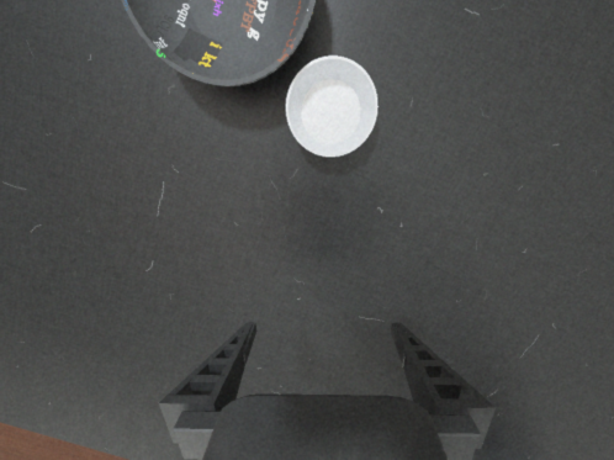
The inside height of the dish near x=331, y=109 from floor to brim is 13 mm.
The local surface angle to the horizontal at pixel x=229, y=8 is 0 deg.
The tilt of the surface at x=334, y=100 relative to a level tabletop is 0 deg.
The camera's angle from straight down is 19 deg.
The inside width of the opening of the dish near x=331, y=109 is 53 mm.
